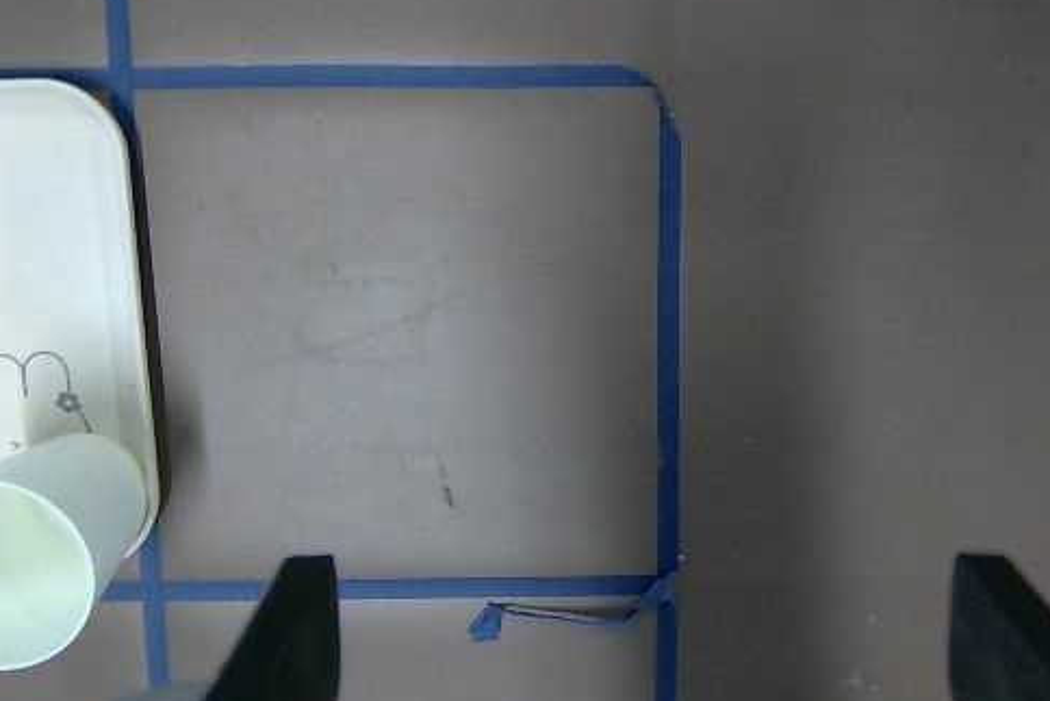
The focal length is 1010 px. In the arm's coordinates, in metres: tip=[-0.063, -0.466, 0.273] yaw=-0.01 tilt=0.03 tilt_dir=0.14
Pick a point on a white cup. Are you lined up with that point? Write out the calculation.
White cup: pixel (3, 558)
Going straight down, the gripper lands at: (586, 271)
Gap right in the picture ≈ -0.271 m
Gap up in the picture ≈ -0.127 m
Picture right, in the arm's axes = (cos(yaw), sin(yaw)) = (cos(-0.01), sin(-0.01)) = (1.000, -0.010)
Picture up, in the arm's axes = (-sin(yaw), cos(yaw)) = (0.010, 1.000)
Move = gap right * picture right + gap up * picture up = -0.271 * (1.000, -0.010) + (-0.127) * (0.010, 1.000) = (-0.272, -0.124) m
Target = tip + move = (-0.063, -0.466) + (-0.272, -0.124) = (-0.335, -0.590) m
Distance to move = sqrt((-0.272)^2 + (-0.124)^2) = 0.299 m
Lined up (within 0.02 m)? 0.299 >= 0.02, so no
